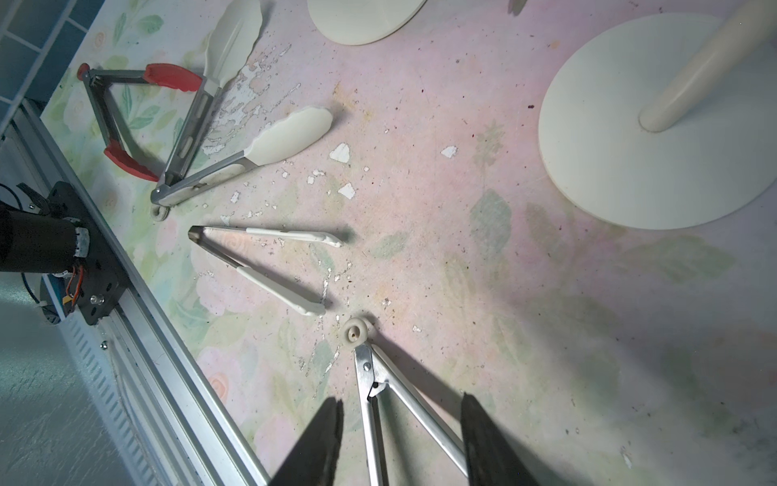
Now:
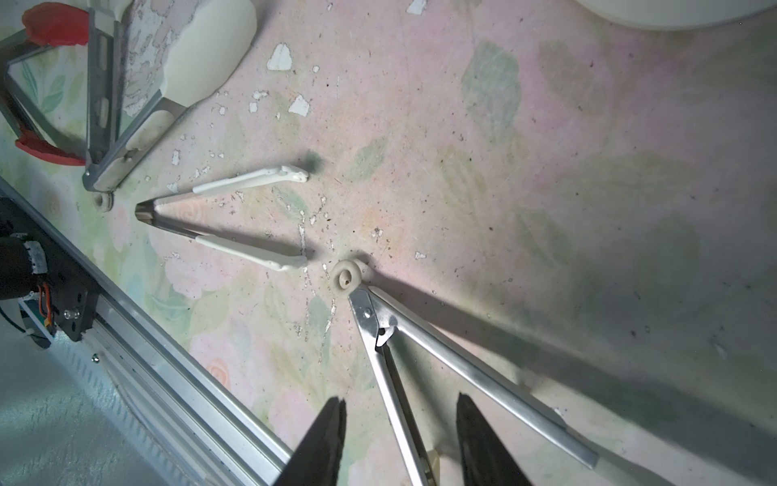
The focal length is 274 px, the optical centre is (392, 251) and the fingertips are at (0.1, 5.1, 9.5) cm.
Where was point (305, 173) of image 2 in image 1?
[340, 242]
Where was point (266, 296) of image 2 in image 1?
[281, 329]
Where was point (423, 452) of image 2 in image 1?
out of view
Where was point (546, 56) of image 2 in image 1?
[531, 213]
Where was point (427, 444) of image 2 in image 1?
out of view
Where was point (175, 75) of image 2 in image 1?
[259, 145]
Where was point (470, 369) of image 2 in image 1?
[440, 432]
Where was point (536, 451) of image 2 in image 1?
out of view
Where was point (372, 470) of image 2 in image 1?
out of view
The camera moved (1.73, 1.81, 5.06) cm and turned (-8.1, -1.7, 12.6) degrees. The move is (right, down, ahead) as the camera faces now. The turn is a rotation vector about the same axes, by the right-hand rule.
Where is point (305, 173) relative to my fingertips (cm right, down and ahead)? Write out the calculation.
Match in image 1: (340, 242)
Lens distortion: small, but non-square pixels can throw off triangulation
Depth by eye ≈ 18.4 cm
Right of the camera ≈ -5.8 cm
Down from the camera ≈ -4.9 cm
Offset = (right, down, depth) - fingertips = (-5.8, -4.9, 18.4) - (0.1, 5.1, 9.5) = (-5.9, -10.0, 8.9) cm
Would closing now pinch that exact spot? no
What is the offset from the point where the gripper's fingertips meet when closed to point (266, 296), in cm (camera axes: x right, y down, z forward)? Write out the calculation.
Match in image 1: (281, 329)
Lens distortion: small
Corrected for the turn = (281, 329) rotated by (8.1, 1.7, -12.6) degrees = (309, 308)
Disparity in x = 309 - 266 = 43 px
Pixels from centre = 309 - 392 = -83 px
Depth = (focal length × move right - pixels from centre × move ahead) / disparity = (274 × 1.73 - (-83) × 5.06) / 43 = (474.02 - (-419.98)) / 43 = 894 / 43 = 20.8 cm
Right of the camera ≈ -9.6 cm
Down from the camera ≈ 3.2 cm
Offset = (right, down, depth) - fingertips = (-9.6, 3.2, 20.8) - (0.1, 5.1, 9.5) = (-9.7, -1.9, 11.3) cm
Would closing now pinch that exact spot? no
